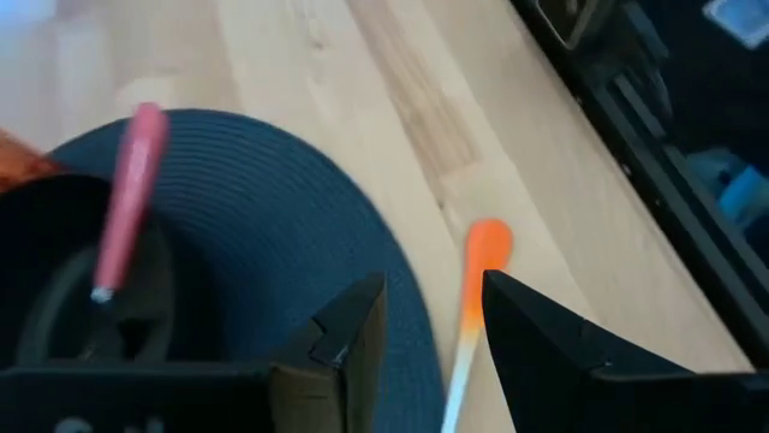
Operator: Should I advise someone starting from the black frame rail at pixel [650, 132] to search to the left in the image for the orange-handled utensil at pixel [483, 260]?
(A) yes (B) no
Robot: A
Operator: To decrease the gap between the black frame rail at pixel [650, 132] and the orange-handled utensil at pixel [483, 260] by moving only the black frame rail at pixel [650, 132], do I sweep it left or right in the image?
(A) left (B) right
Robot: A
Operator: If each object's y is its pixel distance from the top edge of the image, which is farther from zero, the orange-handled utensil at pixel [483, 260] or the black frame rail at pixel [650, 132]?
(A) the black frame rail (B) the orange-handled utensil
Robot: B
